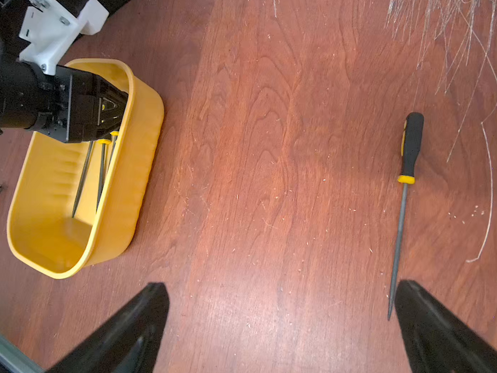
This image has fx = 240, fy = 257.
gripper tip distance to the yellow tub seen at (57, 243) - 38.9 centimetres
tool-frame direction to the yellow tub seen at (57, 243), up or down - Down
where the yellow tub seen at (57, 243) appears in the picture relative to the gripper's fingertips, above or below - Above
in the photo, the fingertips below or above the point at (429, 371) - Above
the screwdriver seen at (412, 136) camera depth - 21.5 centimetres
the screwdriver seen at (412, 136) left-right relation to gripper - Right
